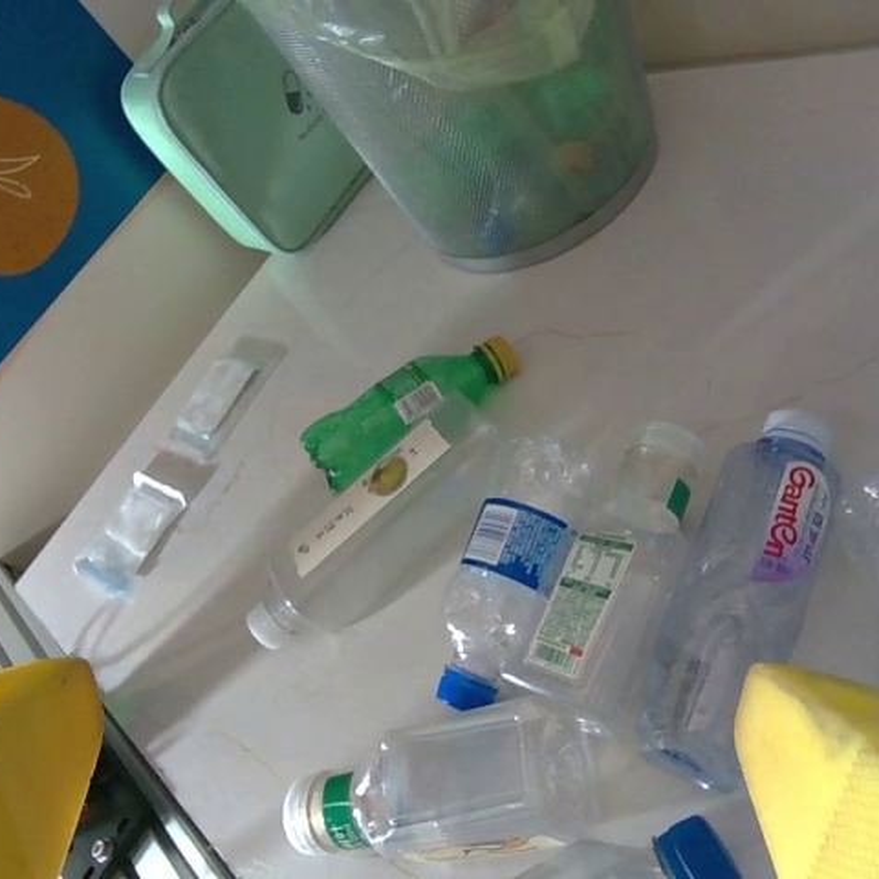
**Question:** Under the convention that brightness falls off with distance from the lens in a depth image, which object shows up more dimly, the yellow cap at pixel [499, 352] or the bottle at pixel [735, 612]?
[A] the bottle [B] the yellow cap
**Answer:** B

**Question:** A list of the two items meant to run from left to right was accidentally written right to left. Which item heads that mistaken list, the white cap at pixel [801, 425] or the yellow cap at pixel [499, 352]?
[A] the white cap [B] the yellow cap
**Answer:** A

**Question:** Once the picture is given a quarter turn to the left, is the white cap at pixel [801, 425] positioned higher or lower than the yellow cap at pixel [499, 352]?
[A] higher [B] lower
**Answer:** A

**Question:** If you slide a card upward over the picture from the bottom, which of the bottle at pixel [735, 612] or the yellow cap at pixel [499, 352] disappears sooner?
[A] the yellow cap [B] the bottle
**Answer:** B

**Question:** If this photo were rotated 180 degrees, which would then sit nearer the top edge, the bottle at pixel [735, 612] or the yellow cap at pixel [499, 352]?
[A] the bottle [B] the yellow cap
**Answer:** A

